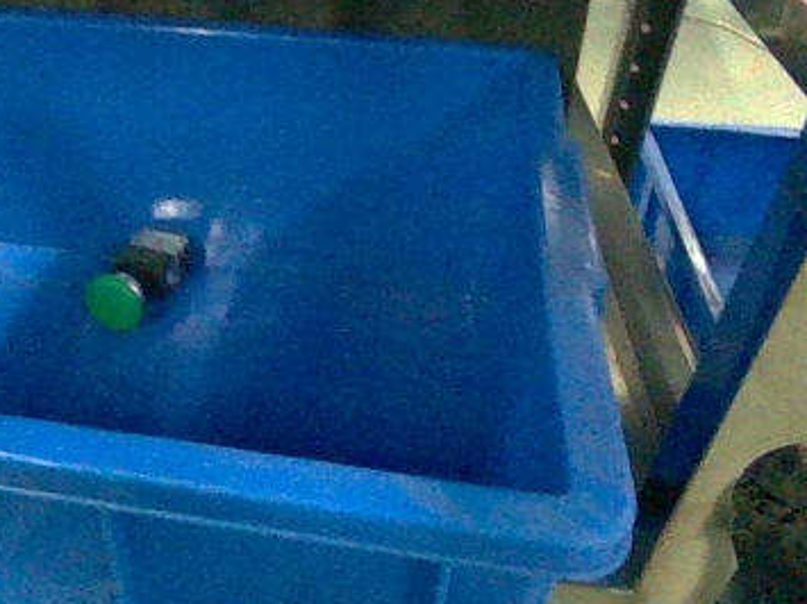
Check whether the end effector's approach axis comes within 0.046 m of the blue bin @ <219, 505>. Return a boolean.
False
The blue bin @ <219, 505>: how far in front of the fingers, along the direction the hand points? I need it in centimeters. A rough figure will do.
Something like 10 cm.
